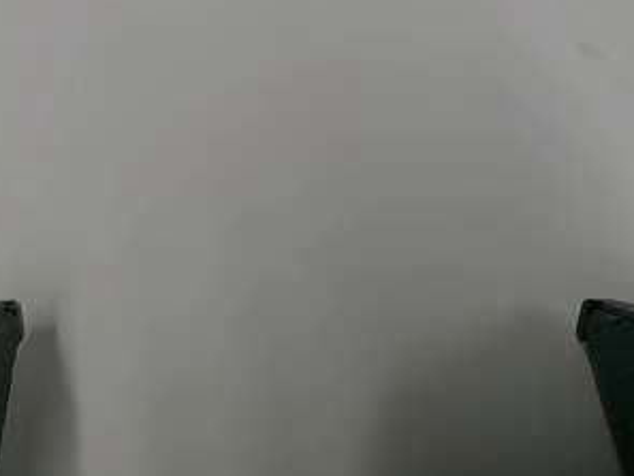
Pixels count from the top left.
What is the direct line distance between the surface at 84,336 and the surface at 504,404?
Answer: About 0.051 meters.
What is the direct line distance between the surface at 434,451 and the surface at 201,393?
Answer: About 0.028 meters.
What is the direct line distance between the surface at 590,216 and the surface at 524,62?
Answer: About 0.030 meters.
Give me the depth of the surface at 201,344.
Answer: Its depth is about 0.103 meters.
does the camera sit more than 0.06 meters from the surface at 524,62
Yes or no?
Answer: Yes.
How far away does the surface at 504,404 sit from the point where this was shot?
Answer: I'd say 0.101 meters.
Please report the distance between the lens and the surface at 84,336.
Answer: It's roughly 0.103 meters from the lens.
